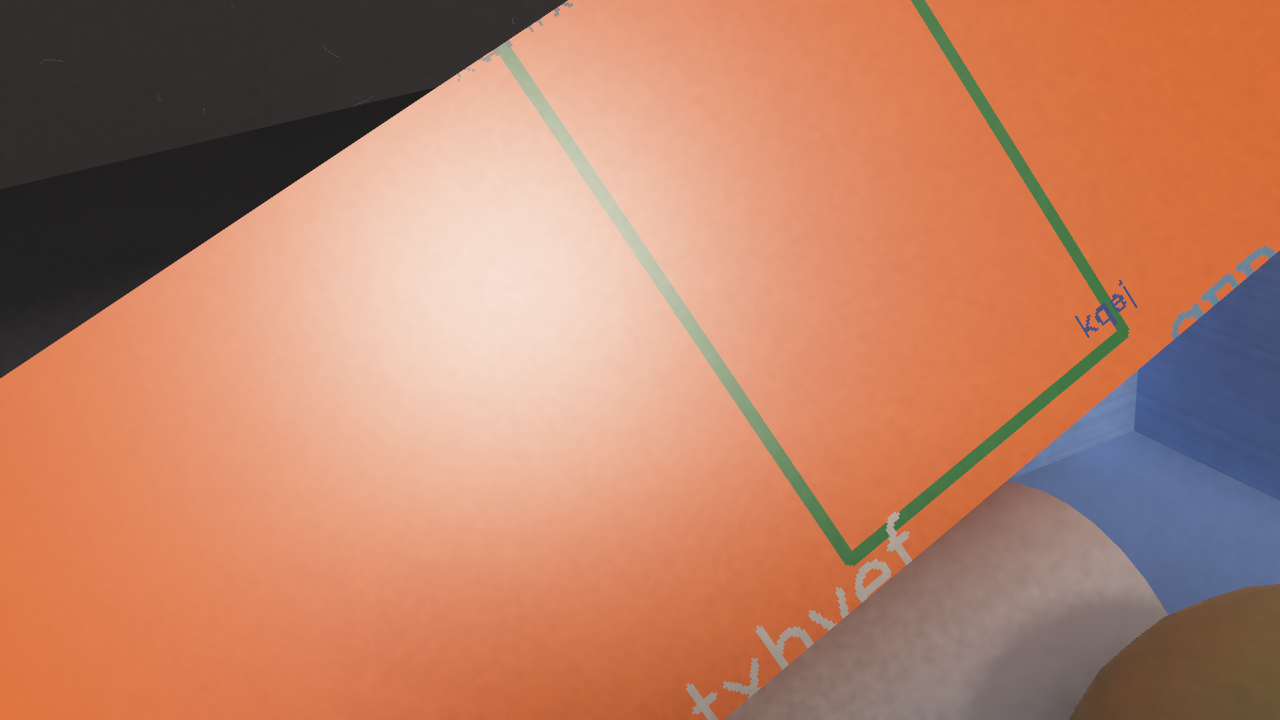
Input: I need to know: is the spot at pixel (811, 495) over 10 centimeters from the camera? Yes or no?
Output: yes
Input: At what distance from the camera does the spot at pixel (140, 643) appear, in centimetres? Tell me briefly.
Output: About 16.6 centimeters.
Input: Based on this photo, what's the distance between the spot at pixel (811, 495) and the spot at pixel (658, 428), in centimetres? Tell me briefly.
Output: Looks like 2.2 centimeters.
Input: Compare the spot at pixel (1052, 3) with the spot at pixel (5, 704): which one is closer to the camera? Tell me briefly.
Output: Closer: the spot at pixel (5, 704)
